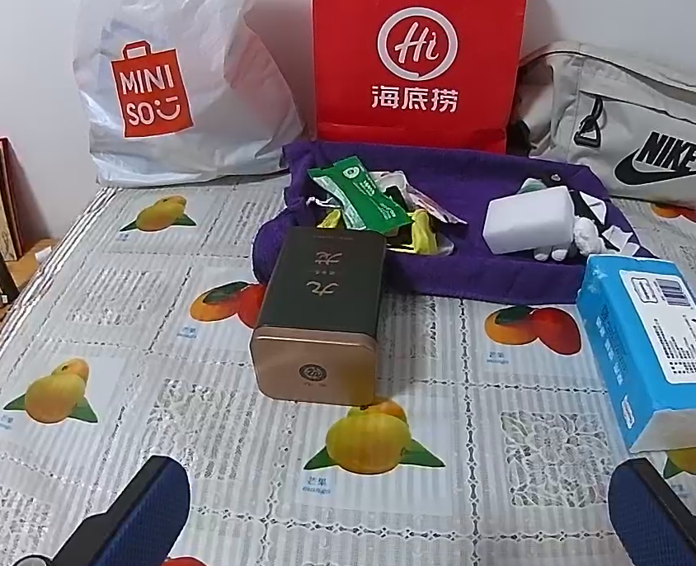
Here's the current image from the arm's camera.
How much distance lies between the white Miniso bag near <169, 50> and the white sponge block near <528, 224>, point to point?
38.1 centimetres
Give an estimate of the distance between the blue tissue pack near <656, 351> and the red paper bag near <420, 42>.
39.1 centimetres
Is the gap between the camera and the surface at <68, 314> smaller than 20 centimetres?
No
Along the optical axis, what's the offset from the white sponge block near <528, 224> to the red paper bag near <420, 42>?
6.6 centimetres
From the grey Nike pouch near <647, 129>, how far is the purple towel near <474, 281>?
32.8 centimetres
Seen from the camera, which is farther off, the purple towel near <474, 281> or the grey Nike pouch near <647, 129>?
The grey Nike pouch
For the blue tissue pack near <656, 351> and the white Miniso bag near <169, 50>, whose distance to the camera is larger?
The white Miniso bag
